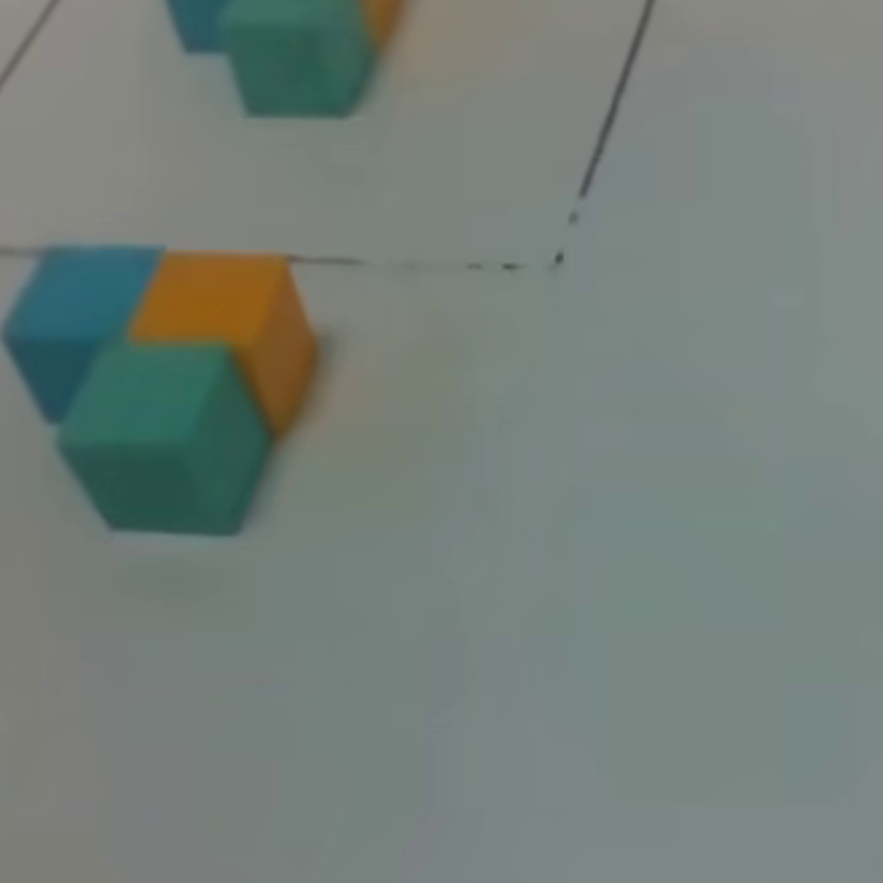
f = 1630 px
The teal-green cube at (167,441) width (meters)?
about 0.060 m

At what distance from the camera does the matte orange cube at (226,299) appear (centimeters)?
about 48.3 cm

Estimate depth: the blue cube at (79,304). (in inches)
about 19.2 in

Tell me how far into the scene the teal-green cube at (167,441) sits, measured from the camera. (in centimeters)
about 44.8 cm

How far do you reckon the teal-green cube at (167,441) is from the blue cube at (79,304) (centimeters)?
about 7.0 cm

